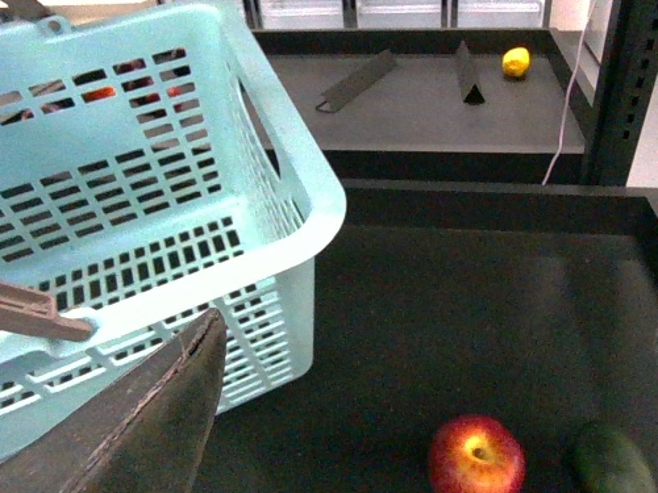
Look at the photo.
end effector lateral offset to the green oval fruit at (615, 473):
Right by 0.171 m
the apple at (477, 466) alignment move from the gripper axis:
Right by 0.055 m, down by 0.315 m
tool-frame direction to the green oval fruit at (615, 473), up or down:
Down
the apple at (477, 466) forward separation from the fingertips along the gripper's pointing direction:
0.185 m
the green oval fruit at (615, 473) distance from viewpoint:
0.430 m
